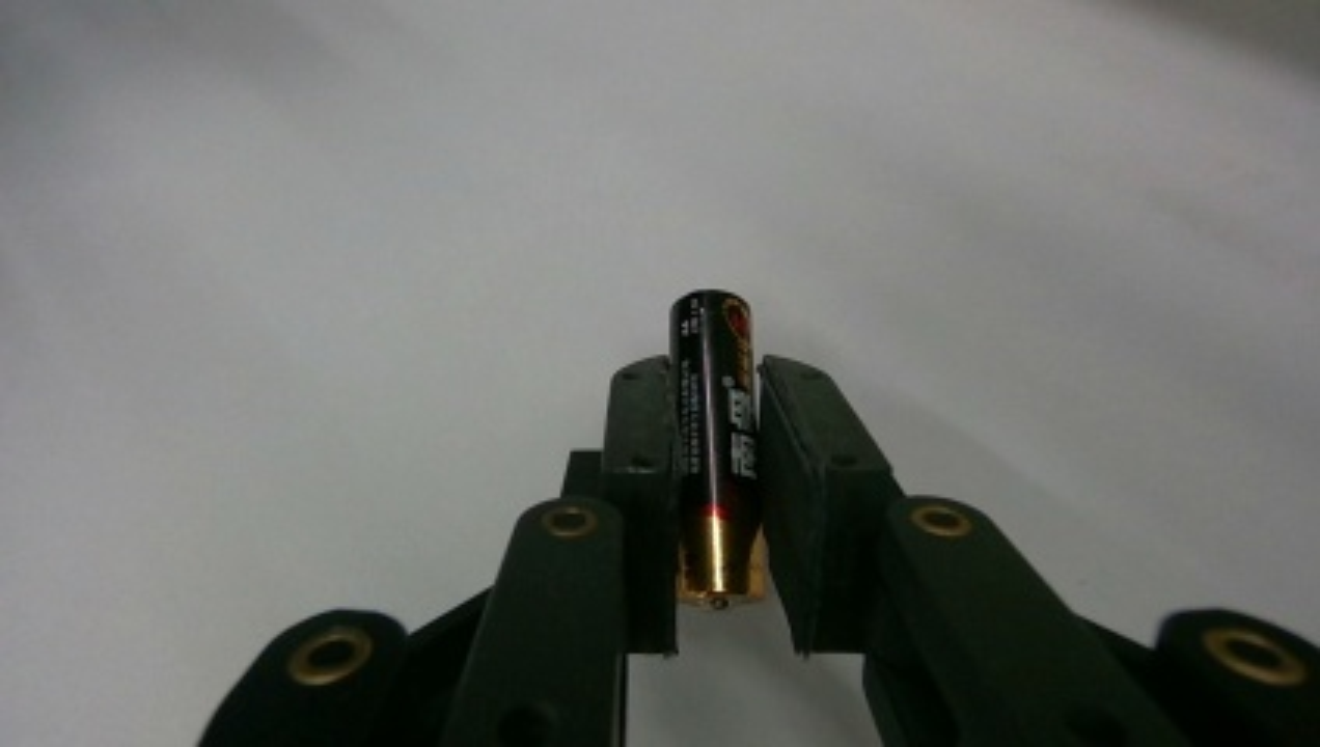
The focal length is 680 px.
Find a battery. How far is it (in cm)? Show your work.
Location: (711, 371)
Opposite edges: (709, 290), (723, 607)
Size in the image = √((723 − 709)² + (607 − 290)²) = 317 px
Real size ≈ 4.4 cm
Depth = focal length × real size ÷ size in the image = 680 × 4.4 ÷ 317 = 9.4 cm
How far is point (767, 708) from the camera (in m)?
0.105
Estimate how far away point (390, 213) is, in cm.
16.4
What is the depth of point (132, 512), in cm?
13.5
